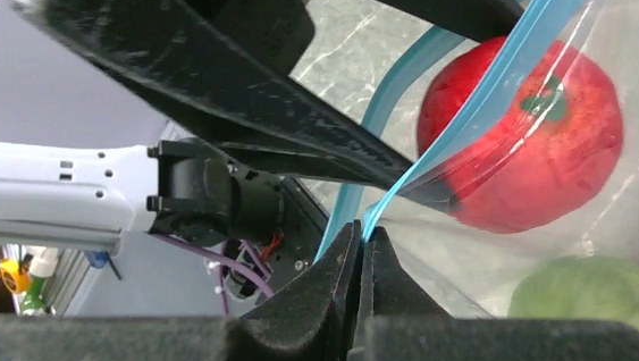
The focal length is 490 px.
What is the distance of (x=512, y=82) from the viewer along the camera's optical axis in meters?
0.123

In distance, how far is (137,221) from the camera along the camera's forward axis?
1.412ft

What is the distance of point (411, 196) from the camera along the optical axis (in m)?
0.135

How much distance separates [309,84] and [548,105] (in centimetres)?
45.5

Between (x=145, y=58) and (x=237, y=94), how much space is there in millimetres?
23

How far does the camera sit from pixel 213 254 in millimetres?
523

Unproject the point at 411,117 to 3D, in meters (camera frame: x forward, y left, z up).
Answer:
(0.449, -0.086, 0.058)

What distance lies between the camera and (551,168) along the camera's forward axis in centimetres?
12.7

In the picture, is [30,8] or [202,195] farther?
[202,195]

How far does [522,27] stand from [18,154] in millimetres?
393

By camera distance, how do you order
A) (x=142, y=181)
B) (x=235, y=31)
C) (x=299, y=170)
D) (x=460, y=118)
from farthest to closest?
1. (x=142, y=181)
2. (x=299, y=170)
3. (x=235, y=31)
4. (x=460, y=118)

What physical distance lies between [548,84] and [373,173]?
55 millimetres

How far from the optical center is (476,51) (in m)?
0.153

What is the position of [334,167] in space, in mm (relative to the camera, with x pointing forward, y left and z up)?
(169, -6, 5)

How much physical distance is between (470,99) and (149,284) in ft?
2.160

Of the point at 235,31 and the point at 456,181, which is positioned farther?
the point at 235,31

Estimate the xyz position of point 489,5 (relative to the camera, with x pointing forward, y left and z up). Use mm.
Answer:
(146, -53, 54)

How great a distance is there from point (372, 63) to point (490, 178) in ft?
1.289

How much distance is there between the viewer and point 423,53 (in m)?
0.191

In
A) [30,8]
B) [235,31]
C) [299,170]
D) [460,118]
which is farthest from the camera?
[299,170]

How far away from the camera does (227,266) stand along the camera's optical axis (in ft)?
1.854

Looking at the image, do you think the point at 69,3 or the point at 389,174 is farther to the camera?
the point at 389,174

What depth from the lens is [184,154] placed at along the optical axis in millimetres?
448
